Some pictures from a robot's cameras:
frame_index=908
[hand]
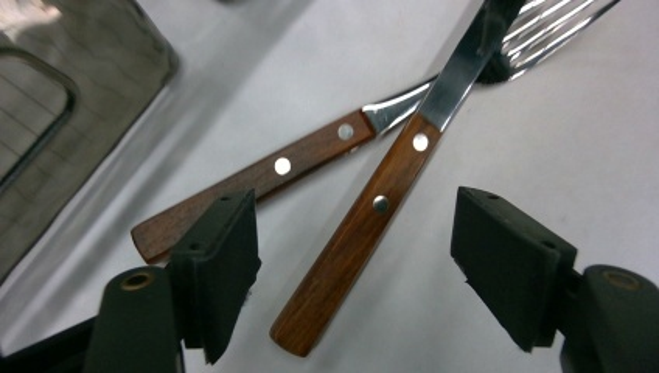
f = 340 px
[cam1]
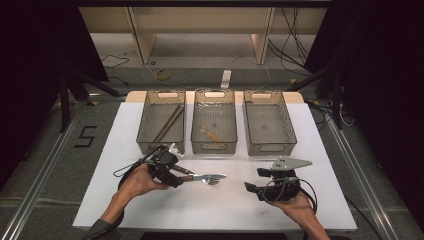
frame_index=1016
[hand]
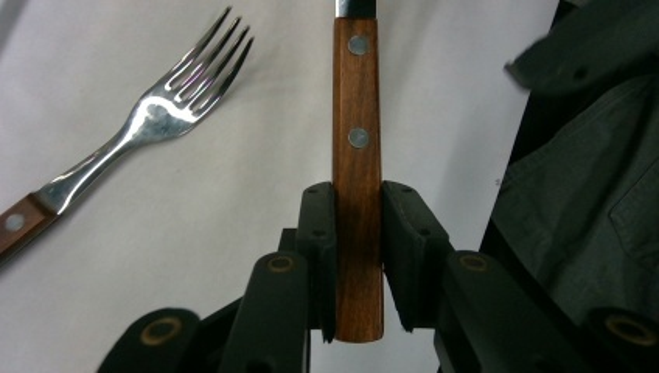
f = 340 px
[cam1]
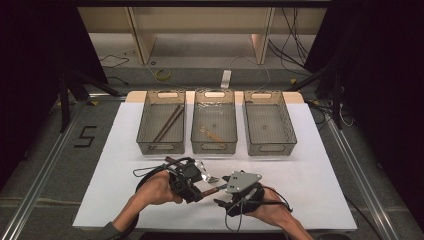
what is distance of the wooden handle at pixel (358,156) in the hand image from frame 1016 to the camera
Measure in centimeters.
9.0
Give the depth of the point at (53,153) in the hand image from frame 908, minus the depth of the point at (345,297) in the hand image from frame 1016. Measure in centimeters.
2.2
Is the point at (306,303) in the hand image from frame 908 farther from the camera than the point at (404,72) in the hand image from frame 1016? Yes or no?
no
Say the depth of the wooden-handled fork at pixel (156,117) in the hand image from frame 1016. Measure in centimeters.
14.1
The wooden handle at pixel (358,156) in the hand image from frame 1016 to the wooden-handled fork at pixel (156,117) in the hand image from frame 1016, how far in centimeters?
9.8
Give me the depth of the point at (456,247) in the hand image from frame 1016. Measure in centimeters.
16.2
